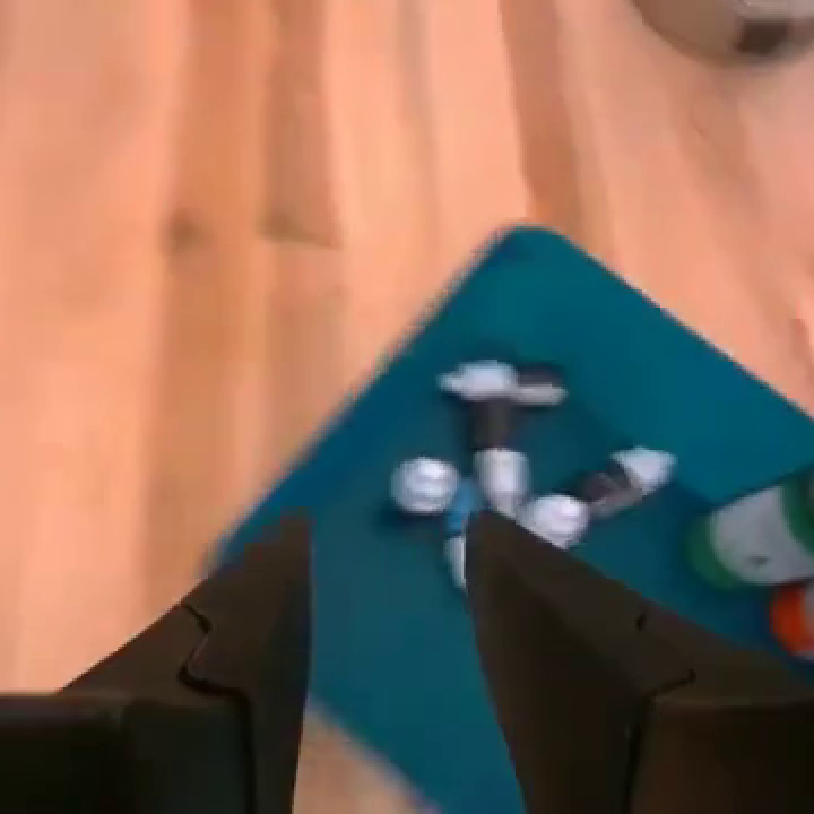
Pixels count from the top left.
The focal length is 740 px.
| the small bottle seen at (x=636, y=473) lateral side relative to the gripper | Right |
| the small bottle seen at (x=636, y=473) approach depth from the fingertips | 170 millimeters |
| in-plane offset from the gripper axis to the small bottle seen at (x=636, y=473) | Right: 116 millimeters; down: 70 millimeters |
